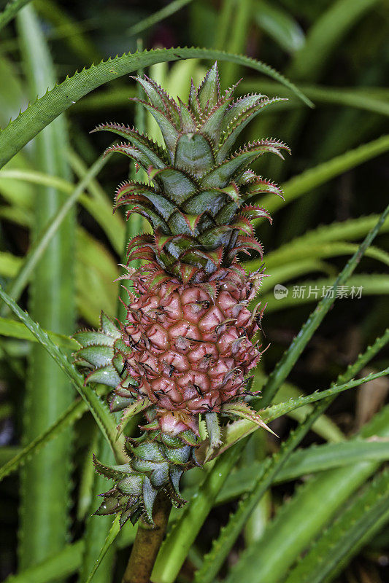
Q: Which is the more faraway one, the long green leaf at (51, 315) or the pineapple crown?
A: The long green leaf.
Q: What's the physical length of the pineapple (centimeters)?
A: My estimate is 24.4 cm.
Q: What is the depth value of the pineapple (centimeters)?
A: Maybe 41.1 cm.
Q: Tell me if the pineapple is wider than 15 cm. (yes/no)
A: No.
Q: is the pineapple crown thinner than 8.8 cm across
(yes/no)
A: No.
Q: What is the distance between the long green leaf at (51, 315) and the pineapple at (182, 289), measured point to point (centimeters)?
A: Somewhere around 25.2 cm.
